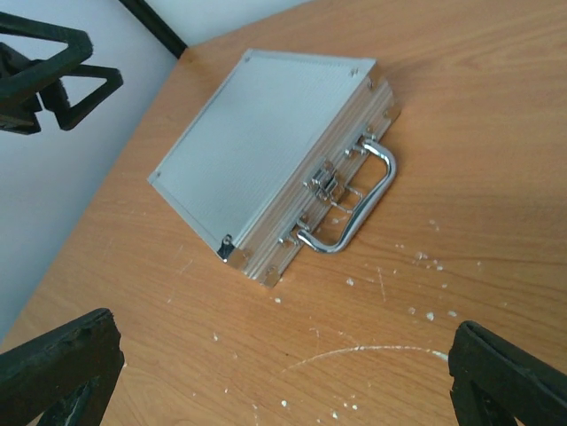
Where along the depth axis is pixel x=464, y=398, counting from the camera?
9 cm.
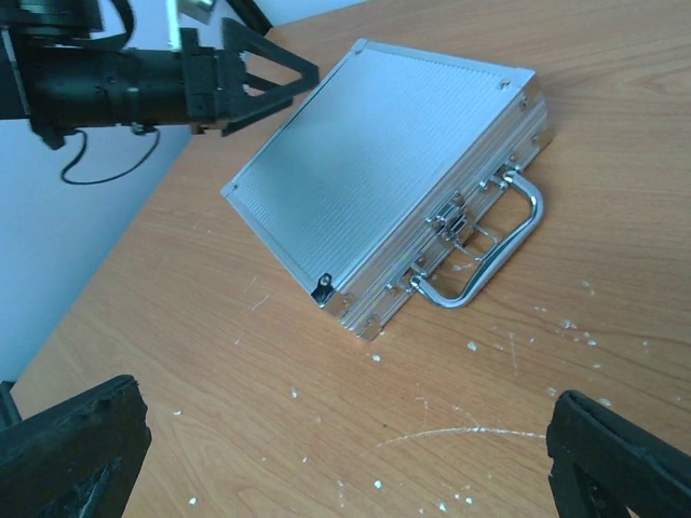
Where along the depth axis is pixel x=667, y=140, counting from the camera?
26 cm.
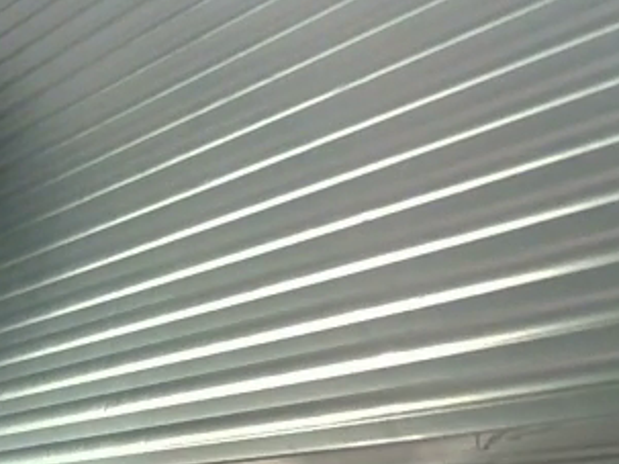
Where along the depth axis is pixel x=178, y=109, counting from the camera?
10 cm.
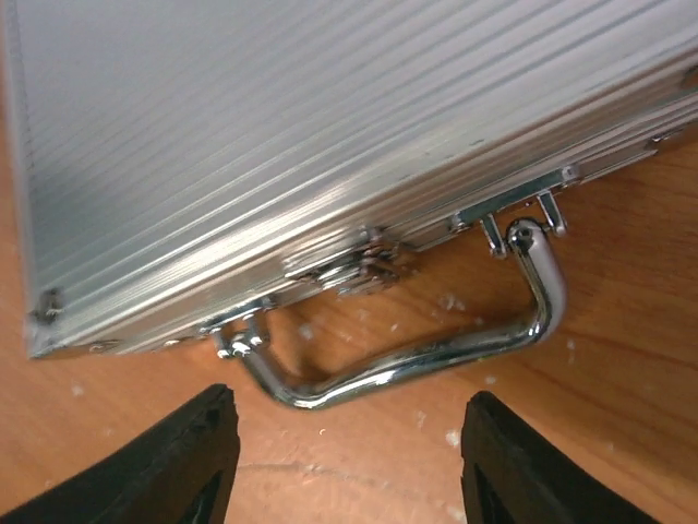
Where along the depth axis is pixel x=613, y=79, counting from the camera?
7 cm.
